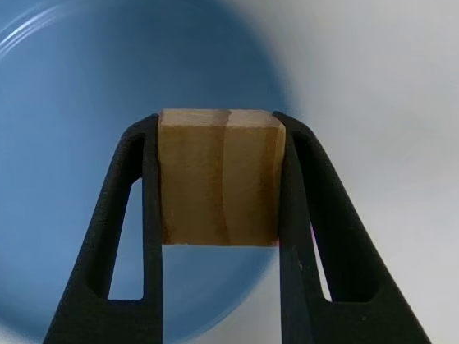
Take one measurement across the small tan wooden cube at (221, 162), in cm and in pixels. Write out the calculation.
Physical size ~ 3.0 cm
Opposite edges: (220, 245), (222, 110)
Size in pixels = sqrt((222 - 220)**2 + (245 - 110)**2) = 135 px
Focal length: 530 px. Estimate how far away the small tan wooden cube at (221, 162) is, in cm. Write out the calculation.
Distance from the camera = focal length * physical size / size in pixels = 530 * 3.0 / 135 = 11.8 cm
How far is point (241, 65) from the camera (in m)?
0.27
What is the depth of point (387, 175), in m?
0.27
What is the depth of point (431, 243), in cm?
26.4
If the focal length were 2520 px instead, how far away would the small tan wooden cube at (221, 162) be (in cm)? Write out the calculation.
Distance from the camera = focal length * physical size / size in pixels = 2520 * 3.0 / 135 = 56.0 cm
